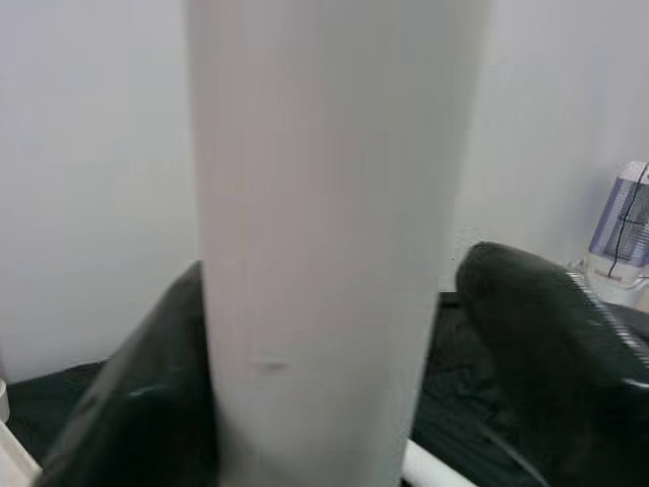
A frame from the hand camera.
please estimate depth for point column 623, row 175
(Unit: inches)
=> 35.6
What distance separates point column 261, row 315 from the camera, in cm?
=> 5.8
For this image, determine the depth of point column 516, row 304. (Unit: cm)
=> 7.5
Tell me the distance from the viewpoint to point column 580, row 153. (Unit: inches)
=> 33.0
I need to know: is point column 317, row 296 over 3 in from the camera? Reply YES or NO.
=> NO
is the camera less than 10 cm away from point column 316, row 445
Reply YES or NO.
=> YES
